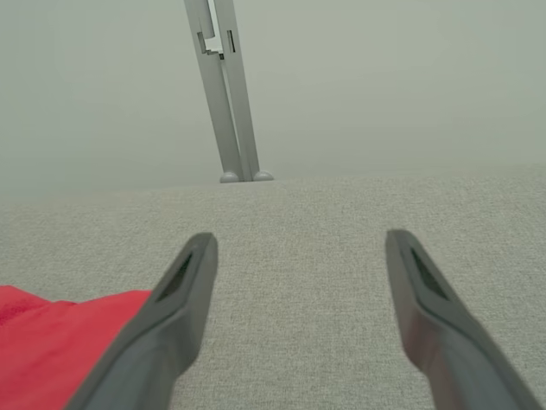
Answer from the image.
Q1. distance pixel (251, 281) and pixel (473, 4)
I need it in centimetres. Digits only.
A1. 57.2

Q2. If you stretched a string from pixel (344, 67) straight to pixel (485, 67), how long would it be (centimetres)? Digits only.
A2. 22.9

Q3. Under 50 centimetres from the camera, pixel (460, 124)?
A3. No.

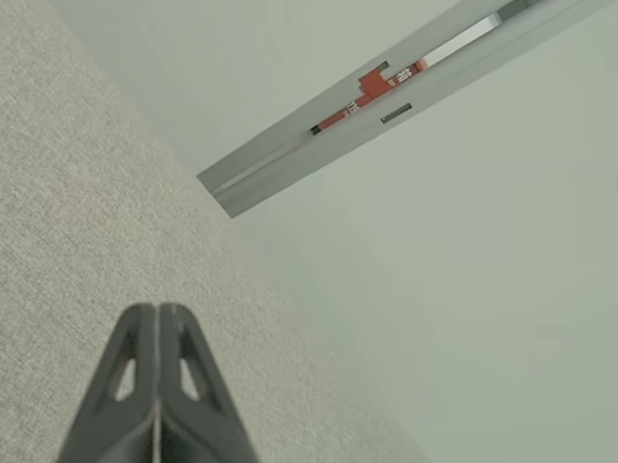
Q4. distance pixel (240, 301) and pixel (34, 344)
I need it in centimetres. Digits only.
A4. 19.3

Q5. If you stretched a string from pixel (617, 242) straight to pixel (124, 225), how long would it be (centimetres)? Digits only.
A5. 72.0

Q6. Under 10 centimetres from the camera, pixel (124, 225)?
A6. No.

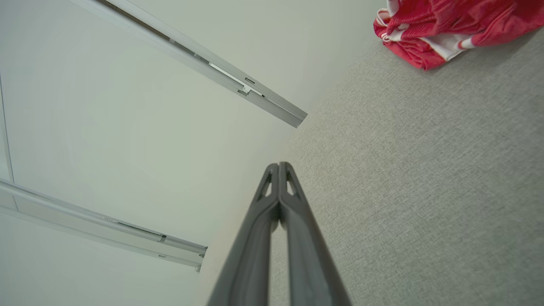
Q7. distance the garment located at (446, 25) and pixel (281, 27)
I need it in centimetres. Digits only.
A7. 53.1

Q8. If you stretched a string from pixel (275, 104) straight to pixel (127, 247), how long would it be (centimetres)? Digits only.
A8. 111.5

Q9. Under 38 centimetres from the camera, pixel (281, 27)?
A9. No.

